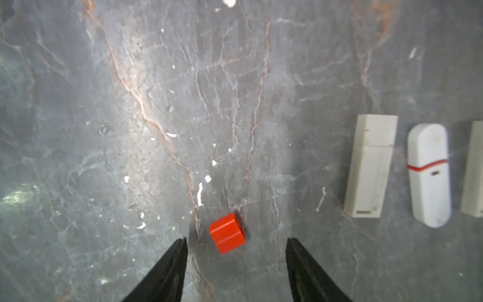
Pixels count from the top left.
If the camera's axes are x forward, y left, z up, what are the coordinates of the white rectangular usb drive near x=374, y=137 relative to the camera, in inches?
3.6, -3.0, 0.2
